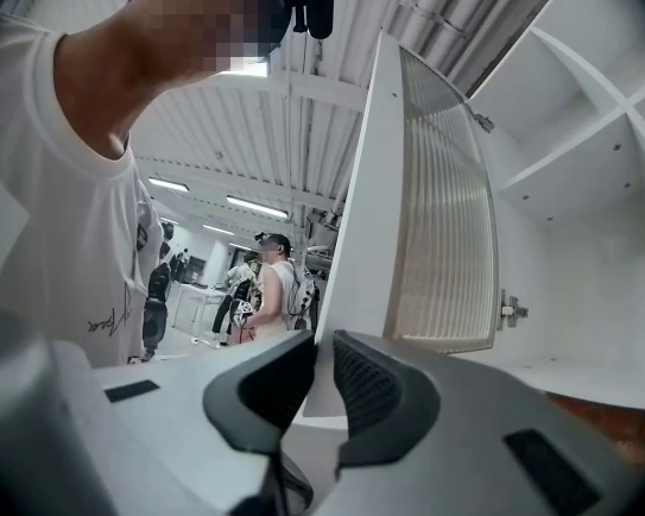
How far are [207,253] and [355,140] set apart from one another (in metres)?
3.410

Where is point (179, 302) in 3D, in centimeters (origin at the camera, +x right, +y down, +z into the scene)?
(-222.0, 72.5, 237.5)

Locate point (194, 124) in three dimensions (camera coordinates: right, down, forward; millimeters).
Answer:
(-1770, -1799, 1786)

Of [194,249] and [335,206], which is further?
[194,249]

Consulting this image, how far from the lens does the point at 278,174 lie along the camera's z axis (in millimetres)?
2679

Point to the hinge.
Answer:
(511, 308)

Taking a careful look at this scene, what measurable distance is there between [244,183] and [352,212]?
3.430m

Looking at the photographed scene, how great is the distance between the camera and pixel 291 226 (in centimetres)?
376.5

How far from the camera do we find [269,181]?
2.952 metres

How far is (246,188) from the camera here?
296.6 cm

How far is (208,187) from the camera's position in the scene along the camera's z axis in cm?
311.9

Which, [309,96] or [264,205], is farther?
[264,205]

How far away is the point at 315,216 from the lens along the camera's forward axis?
3.554m

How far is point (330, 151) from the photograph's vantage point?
6.430ft

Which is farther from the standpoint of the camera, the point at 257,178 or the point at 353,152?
the point at 257,178

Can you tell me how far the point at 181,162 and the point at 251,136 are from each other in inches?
82.98

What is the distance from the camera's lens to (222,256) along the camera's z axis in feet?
11.144

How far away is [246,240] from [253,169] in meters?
1.550
